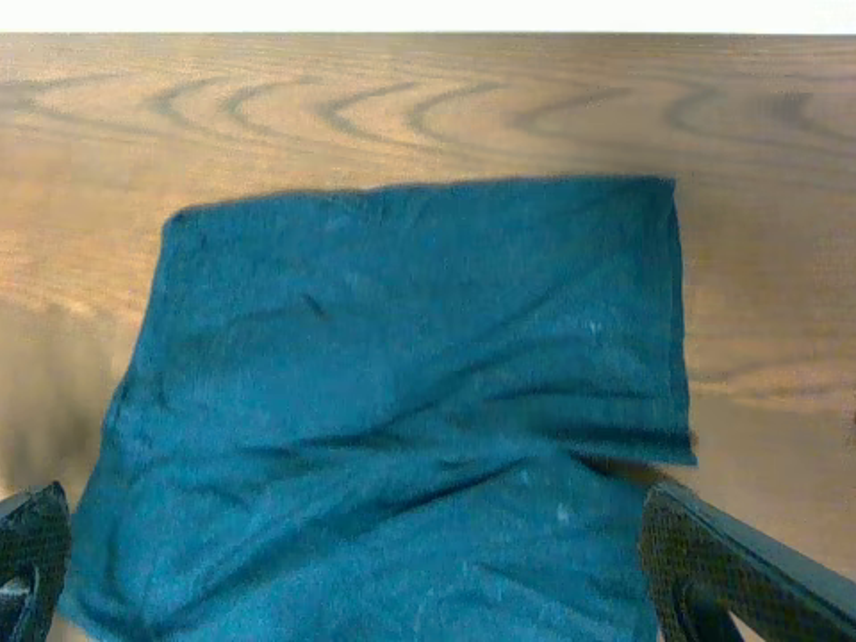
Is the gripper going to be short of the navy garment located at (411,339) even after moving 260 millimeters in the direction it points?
Yes.
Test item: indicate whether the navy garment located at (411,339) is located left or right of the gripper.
Right.
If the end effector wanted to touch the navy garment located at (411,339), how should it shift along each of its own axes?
51 millimeters right, 163 millimeters down, 396 millimeters forward.
